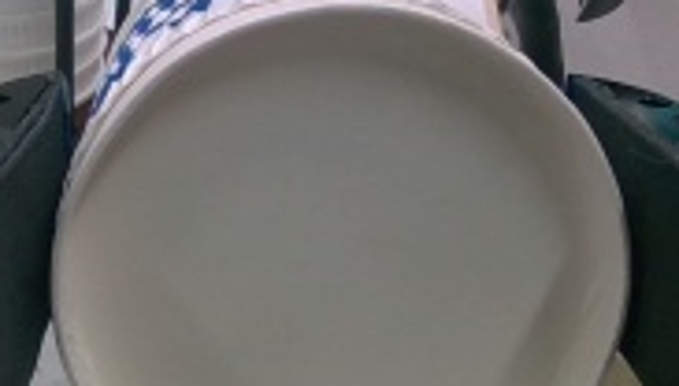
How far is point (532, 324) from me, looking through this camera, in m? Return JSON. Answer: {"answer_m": 0.085}
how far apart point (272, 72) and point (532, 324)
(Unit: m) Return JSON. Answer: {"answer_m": 0.037}
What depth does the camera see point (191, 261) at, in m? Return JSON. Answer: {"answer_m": 0.079}
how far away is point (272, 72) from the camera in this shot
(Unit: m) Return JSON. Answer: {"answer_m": 0.073}
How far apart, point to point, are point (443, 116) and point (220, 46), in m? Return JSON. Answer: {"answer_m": 0.021}
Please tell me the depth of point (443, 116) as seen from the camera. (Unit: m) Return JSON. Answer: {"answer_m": 0.075}
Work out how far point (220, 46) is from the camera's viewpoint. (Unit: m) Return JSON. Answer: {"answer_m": 0.072}
